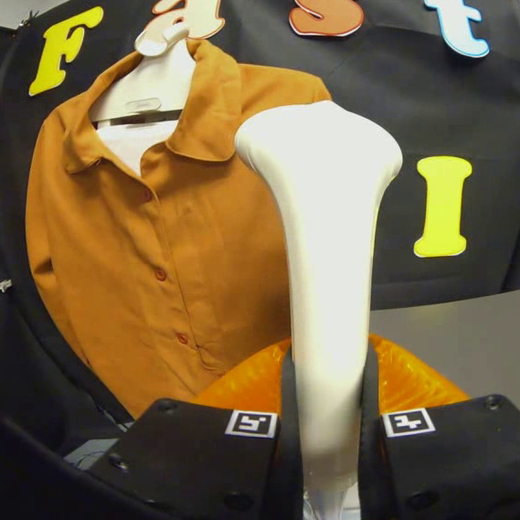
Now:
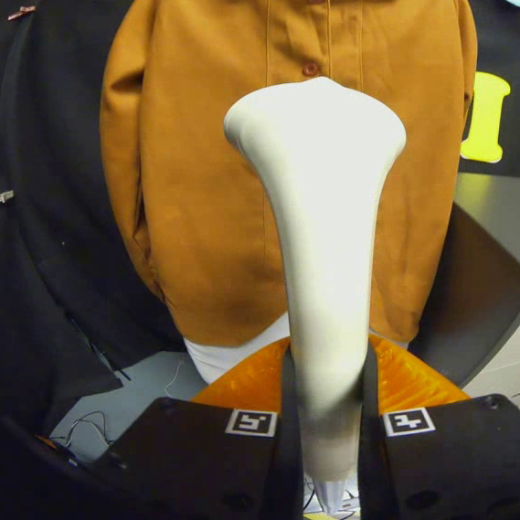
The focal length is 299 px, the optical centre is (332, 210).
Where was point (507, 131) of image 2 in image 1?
[471, 217]
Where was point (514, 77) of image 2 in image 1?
[477, 150]
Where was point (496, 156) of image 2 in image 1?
[459, 248]
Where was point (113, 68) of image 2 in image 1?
[31, 252]
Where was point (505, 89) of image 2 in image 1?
[465, 168]
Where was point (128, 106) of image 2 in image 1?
[49, 285]
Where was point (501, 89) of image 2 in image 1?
[460, 170]
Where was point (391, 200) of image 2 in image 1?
hidden
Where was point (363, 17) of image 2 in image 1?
[192, 202]
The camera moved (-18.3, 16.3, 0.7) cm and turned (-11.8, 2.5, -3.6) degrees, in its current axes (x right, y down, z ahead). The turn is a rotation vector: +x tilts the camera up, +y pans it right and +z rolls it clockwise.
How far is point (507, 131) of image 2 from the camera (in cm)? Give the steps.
Match in image 1: (471, 217)
Lens distortion: too large to triangulate
Depth by eye ~ 80.6 cm
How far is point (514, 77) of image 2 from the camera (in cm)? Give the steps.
Match in image 1: (477, 150)
Lens distortion: too large to triangulate
Depth by eye ~ 72.6 cm
